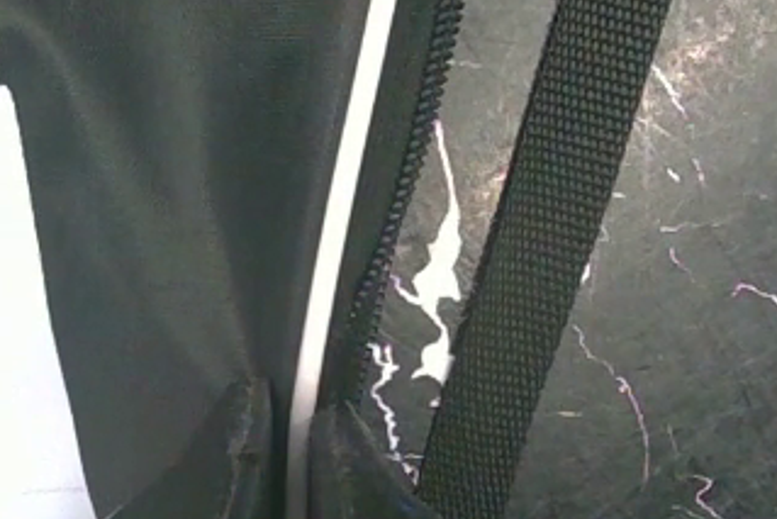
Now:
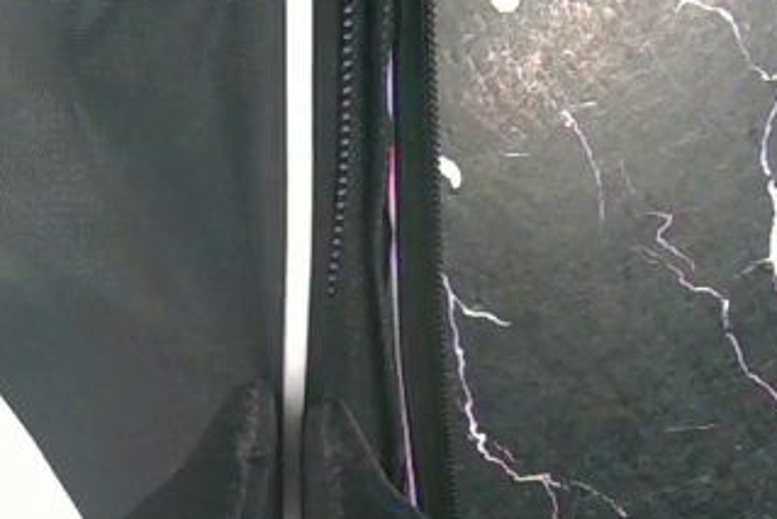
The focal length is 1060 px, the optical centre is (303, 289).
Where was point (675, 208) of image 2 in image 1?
[716, 473]
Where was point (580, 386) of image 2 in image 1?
out of view
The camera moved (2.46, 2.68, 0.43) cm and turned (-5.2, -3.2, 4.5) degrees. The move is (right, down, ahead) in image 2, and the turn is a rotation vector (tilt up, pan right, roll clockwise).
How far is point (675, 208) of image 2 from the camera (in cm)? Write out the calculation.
Same point in image 1: (716, 473)
Lens distortion: small
With the camera's turn undone = (716, 473) rotated by (5.2, 3.2, -4.5) degrees = (791, 343)
Shift in y = 343 − 208 = 135 px
Pixels from centre = 343 − 289 = 54 px
Depth = (focal length × move down − pixels from centre × move ahead) / shift = (1060 × 2.68 − 54 × 0.43) / 135 = (2840.8 − 23.22) / 135 = 2817.58 / 135 = 20.9 cm
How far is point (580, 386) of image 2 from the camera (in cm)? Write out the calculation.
Same point in image 1: out of view, so can't triangulate
Depth by eye ≈ 22.1 cm
